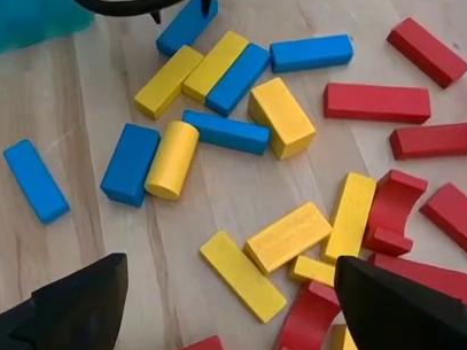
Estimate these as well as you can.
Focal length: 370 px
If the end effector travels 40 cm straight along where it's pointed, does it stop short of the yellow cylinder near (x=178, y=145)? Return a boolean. false
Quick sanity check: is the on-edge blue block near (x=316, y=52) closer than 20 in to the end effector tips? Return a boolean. true
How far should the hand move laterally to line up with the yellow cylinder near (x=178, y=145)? left 2.9 cm
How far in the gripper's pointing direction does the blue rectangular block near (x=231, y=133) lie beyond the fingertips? 21.9 cm
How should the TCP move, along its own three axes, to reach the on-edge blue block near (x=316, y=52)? right 9.8 cm, then up 6.7 cm, then forward 28.2 cm
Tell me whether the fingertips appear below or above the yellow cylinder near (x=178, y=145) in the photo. below
